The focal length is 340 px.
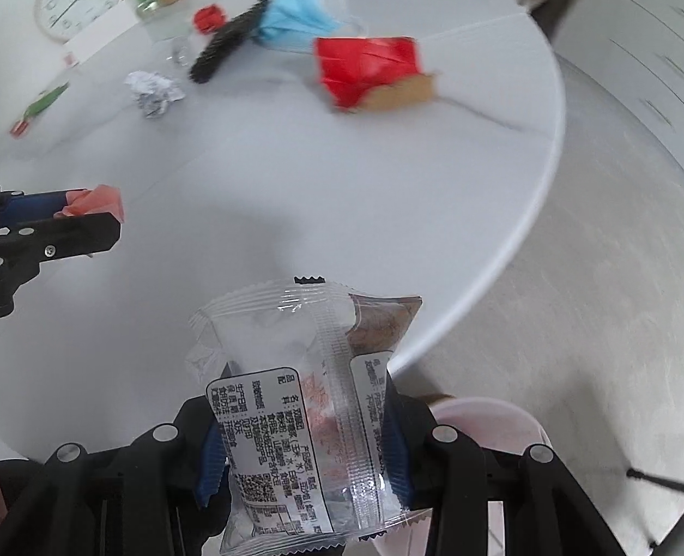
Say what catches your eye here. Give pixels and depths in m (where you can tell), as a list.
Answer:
- pink paper (97,199): 0.128 m
- green packet (38,104)
- clear plastic snack wrapper (295,407)
- red wrapper (358,70): 0.250 m
- pale pink bin (485,424)
- crumpled printed paper (153,92): 0.280 m

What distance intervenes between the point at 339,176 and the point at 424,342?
129 millimetres

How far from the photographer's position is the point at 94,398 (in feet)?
0.653

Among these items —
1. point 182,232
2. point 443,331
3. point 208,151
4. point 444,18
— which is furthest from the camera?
point 444,18

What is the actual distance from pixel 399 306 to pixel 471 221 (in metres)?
0.127

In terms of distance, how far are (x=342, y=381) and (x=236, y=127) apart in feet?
0.871

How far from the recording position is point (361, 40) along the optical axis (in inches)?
9.19

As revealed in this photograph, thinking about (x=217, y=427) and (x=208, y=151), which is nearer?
(x=217, y=427)

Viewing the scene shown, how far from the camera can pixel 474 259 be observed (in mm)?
200

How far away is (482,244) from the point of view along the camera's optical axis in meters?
0.203

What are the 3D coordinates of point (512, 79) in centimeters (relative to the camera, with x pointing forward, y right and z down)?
(25.7, 17.3, -19.3)

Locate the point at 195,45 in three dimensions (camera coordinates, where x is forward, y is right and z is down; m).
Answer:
(0.375, -0.204, -0.348)

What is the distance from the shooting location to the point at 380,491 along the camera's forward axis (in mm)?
84

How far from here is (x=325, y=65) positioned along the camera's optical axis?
0.241m

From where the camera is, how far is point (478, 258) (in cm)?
20.0

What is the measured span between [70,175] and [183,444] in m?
0.427

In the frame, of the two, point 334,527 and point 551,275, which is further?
point 551,275

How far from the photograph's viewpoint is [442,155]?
23.1 centimetres
